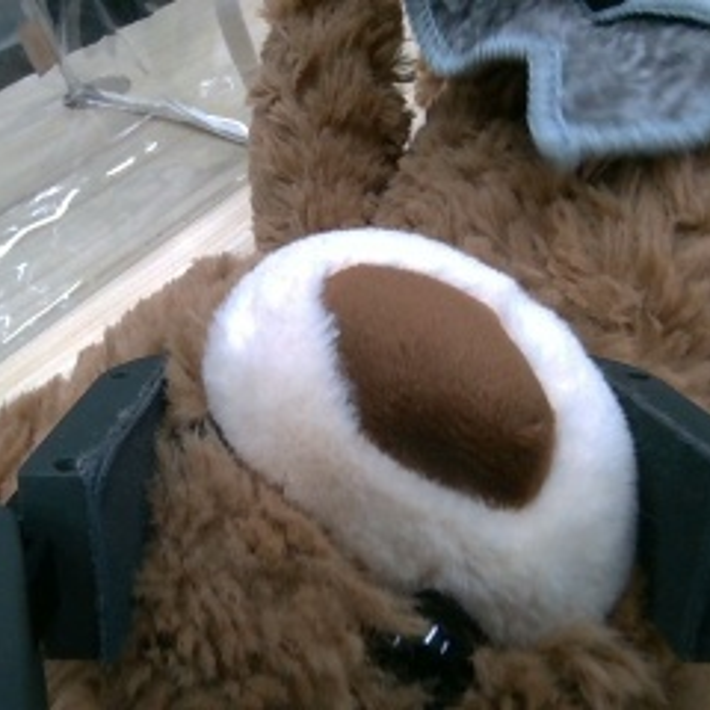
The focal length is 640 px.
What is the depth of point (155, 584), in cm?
8.0
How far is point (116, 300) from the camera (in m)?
0.280
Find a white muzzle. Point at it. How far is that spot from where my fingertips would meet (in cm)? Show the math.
Where the fingertips would meet: at (368, 397), depth: about 11.4 cm
White muzzle: at (418, 430), depth: about 8.2 cm
Forward = object depth - fingertip depth = 8.2 - 11.4 = -3.2 cm
Right of the fingertips: about 0.4 cm
Down from the fingertips: about 0.2 cm
Distance = sqrt(forward^2 + right^2 + down^2) = sqrt((-3.2)^2 + 0.4^2 + 0.2^2) = 3.2 cm
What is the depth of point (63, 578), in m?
0.070
